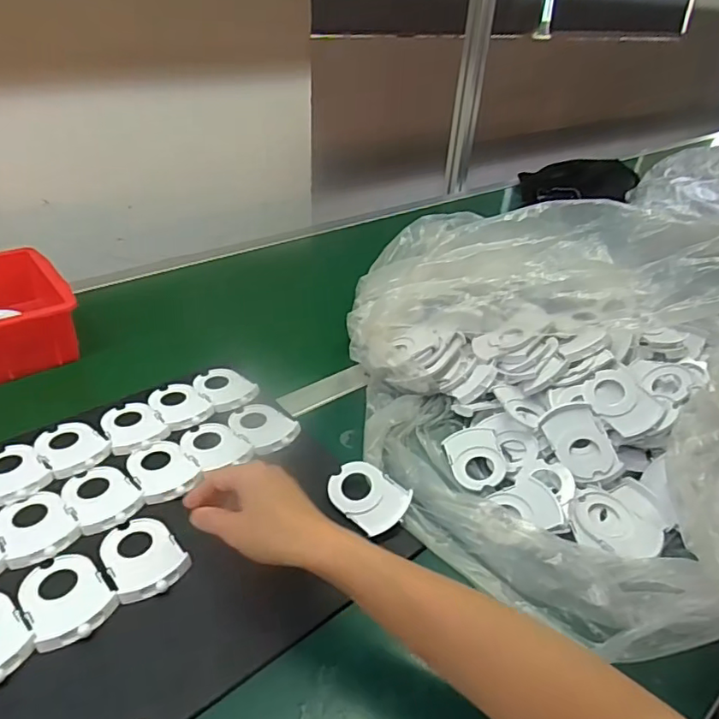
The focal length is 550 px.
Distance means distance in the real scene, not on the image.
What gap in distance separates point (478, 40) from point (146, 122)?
72.8 centimetres

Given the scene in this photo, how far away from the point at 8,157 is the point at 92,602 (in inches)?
37.89

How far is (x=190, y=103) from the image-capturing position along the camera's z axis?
3.990 ft

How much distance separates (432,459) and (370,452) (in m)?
0.071

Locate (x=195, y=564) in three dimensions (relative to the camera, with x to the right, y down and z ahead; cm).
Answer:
(-13.7, 17.2, 46.5)

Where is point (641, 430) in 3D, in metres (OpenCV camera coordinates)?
(0.284, 0.071, 0.559)

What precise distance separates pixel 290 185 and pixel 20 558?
1.114 m

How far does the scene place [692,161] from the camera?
48.00 inches

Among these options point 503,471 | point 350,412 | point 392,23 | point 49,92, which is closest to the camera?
point 503,471

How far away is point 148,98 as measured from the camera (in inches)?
46.02

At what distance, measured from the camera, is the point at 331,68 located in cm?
206.1

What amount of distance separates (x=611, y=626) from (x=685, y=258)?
42.4 centimetres

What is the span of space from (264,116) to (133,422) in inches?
36.88

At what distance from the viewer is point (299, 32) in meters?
1.261

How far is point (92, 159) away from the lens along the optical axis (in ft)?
3.778

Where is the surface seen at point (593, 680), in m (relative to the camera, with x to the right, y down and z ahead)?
(0.130, 0.178, 0.308)

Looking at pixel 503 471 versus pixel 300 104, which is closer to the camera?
pixel 503 471

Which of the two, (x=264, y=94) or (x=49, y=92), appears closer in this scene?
(x=49, y=92)

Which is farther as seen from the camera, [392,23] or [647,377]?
[392,23]

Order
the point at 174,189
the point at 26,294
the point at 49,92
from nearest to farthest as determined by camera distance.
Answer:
the point at 26,294 → the point at 49,92 → the point at 174,189

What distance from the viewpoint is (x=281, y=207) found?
138.6cm

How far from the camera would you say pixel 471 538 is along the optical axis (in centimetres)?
49.4

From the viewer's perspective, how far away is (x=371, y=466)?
0.545 meters
